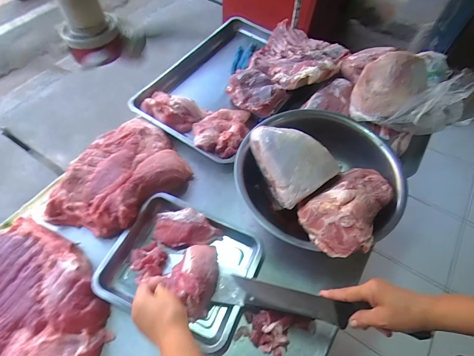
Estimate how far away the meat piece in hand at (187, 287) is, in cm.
60.2
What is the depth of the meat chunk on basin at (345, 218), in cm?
58.1
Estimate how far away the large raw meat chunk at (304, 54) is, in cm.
93.7
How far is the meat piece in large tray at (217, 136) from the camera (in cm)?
83.5
